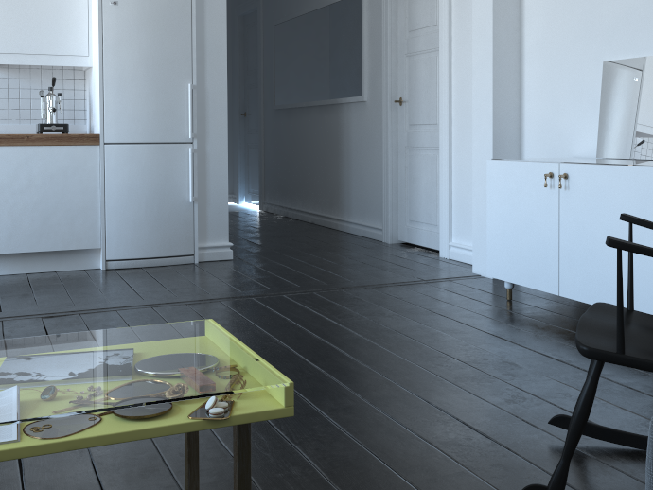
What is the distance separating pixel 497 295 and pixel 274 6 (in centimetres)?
551

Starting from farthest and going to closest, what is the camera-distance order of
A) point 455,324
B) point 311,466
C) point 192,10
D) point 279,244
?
point 279,244
point 192,10
point 455,324
point 311,466

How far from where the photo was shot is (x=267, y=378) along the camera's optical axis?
766 cm

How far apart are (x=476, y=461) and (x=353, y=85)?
5.22m

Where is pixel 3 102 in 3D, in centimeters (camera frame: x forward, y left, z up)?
(579, 222, 99)

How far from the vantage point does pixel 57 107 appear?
5.67m

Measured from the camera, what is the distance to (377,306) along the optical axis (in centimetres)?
423

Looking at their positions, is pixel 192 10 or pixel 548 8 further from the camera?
pixel 192 10

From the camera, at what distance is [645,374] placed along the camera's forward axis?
300cm

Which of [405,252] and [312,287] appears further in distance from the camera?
[405,252]

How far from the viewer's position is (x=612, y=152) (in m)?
4.13

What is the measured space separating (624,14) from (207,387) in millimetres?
5037

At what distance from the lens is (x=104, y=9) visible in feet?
17.4

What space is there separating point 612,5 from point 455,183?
1.85 metres

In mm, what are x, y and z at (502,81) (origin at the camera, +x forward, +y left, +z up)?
(4845, -1049, 968)

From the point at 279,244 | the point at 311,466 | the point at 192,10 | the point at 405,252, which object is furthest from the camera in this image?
the point at 279,244

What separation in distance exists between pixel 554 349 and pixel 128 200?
3140 mm

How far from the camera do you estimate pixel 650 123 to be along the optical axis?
3.89 metres

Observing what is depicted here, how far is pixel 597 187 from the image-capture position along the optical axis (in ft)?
11.5

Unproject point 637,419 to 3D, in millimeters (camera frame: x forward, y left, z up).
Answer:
(2537, -939, -525)

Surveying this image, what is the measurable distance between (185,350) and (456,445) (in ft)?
13.9

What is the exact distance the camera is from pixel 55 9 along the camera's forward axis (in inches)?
216

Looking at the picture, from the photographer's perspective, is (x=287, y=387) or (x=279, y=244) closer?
(x=287, y=387)
